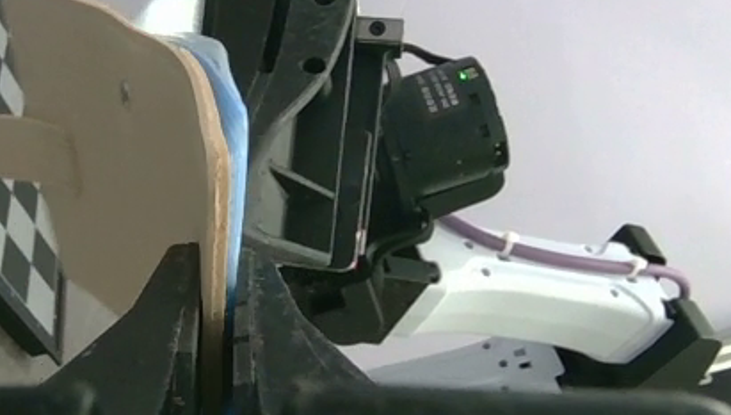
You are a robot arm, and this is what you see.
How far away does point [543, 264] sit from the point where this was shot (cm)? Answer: ~48.4 centimetres.
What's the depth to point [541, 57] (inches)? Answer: ~32.1 inches.
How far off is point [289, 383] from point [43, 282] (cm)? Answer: ~47.4 centimetres.
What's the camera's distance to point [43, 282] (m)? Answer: ~0.504 metres.
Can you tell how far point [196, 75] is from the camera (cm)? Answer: ~12.8 centimetres.
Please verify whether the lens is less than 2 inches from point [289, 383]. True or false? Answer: False.
